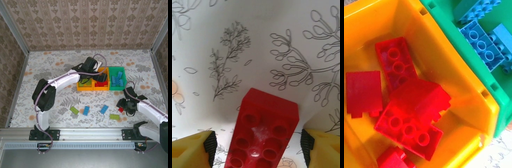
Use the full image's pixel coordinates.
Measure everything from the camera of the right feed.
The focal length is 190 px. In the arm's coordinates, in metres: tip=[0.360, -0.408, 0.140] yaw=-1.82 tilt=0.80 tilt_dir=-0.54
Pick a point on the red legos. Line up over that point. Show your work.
Red legos: at (410, 109)
Going straight down, the gripper lands at: (397, 130)
Offset right in the image ≈ 0.011 m
Offset up in the image ≈ 0.019 m
Image right, in the arm's axes = (cos(yaw), sin(yaw)) = (cos(-1.82), sin(-1.82)) = (-0.247, -0.969)
Image up, in the arm's axes = (-sin(yaw), cos(yaw)) = (0.969, -0.247)
Move = offset right · image right + offset up · image up = 0.011 · (-0.247, -0.969) + 0.019 · (0.969, -0.247) = (0.016, -0.015) m
New position = tip + move = (0.360, -0.408) + (0.016, -0.015) = (0.376, -0.423) m
Length of the move = √(0.016² + (-0.015)²) = 0.022 m
Lined up to begin with (within 0.02 m)? 0.022 ≥ 0.02, so no
